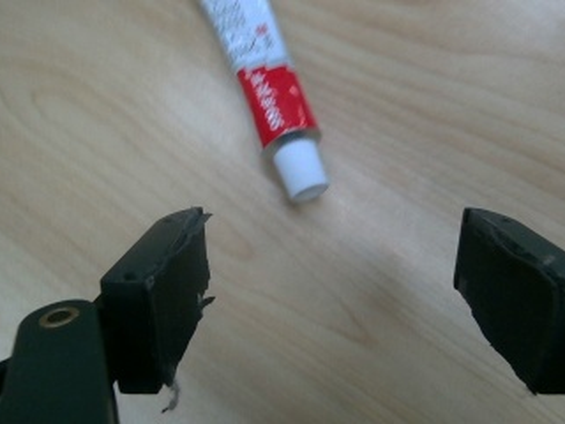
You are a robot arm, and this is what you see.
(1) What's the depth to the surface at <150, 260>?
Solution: 7.3 cm
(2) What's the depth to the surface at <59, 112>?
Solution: 14.6 cm
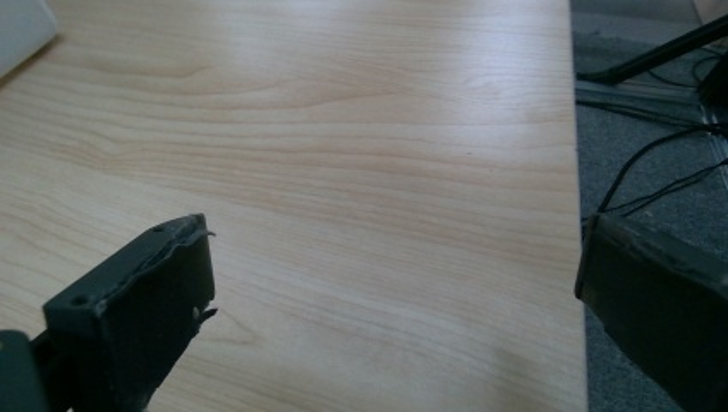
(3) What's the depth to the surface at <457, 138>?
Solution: 16.9 cm
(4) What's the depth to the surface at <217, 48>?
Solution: 22.4 cm
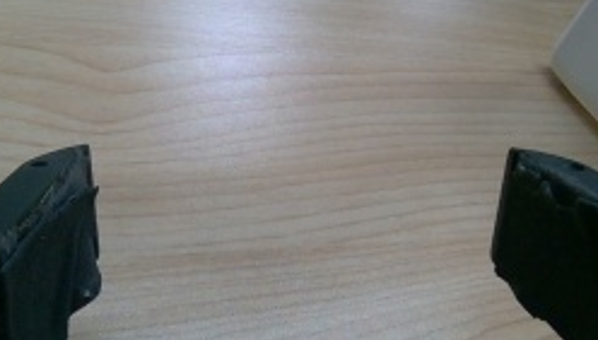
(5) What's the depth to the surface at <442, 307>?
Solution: 14.8 cm
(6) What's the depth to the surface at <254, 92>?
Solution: 18.6 cm
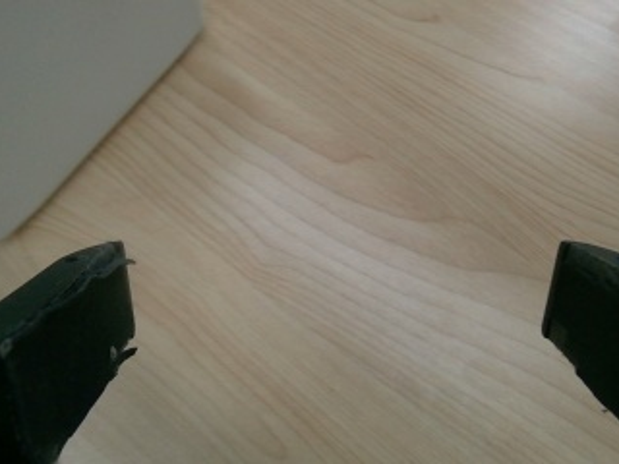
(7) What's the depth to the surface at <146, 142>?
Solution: 20.4 cm
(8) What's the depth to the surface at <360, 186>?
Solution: 20.3 cm
